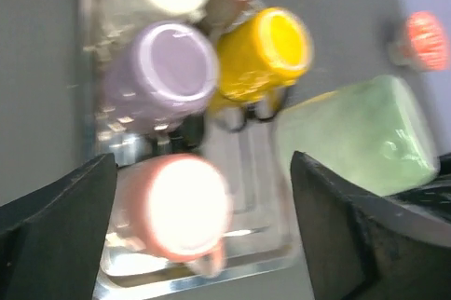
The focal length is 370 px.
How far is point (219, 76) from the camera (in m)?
0.426
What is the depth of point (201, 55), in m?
0.325
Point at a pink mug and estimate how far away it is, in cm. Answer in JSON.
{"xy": [172, 197], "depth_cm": 27.2}
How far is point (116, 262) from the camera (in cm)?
32.4
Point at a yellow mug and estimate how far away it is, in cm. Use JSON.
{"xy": [266, 53], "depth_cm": 37.2}
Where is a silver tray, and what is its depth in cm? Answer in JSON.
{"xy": [262, 239], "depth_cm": 41.6}
